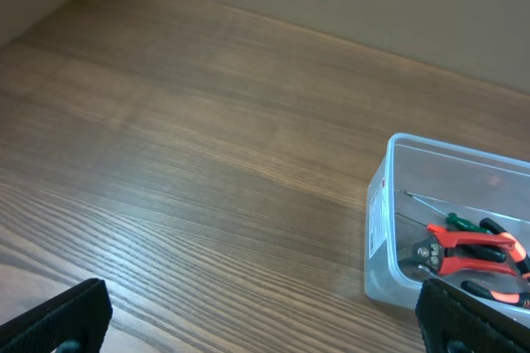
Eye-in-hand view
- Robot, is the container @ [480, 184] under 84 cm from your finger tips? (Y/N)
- Y
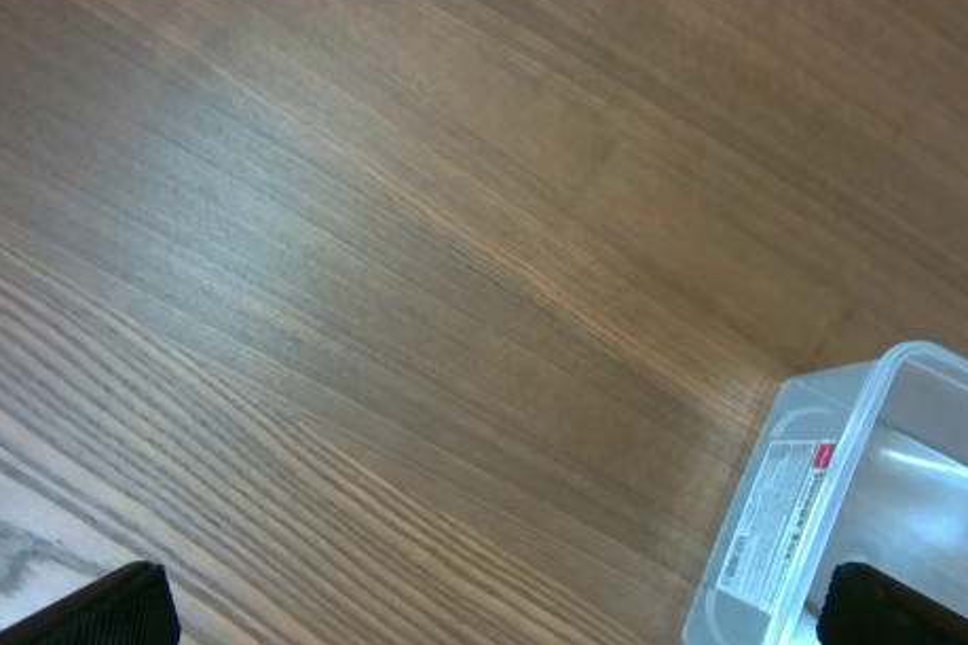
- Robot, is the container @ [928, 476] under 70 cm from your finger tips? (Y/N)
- Y
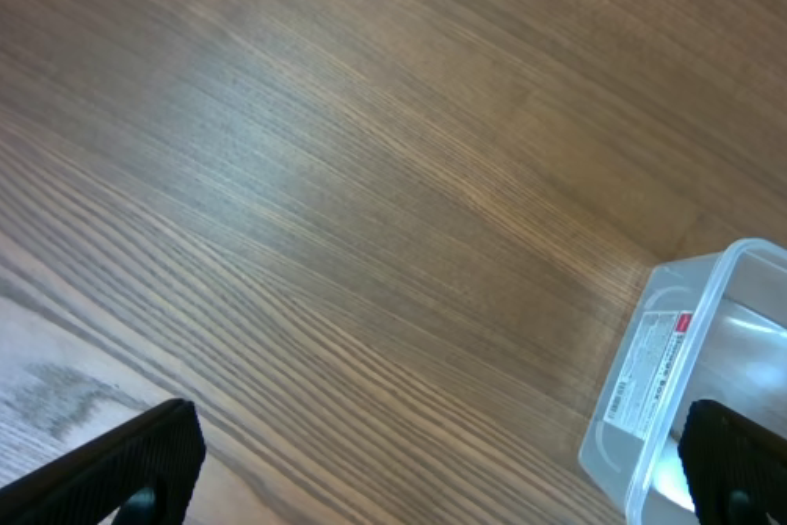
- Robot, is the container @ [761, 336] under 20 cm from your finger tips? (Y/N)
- N
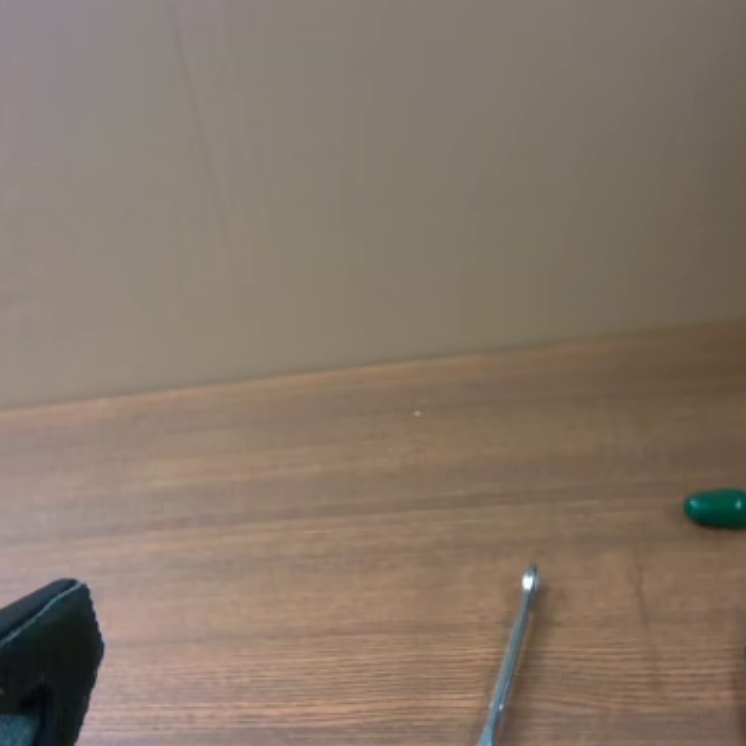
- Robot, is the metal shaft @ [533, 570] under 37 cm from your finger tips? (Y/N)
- Y
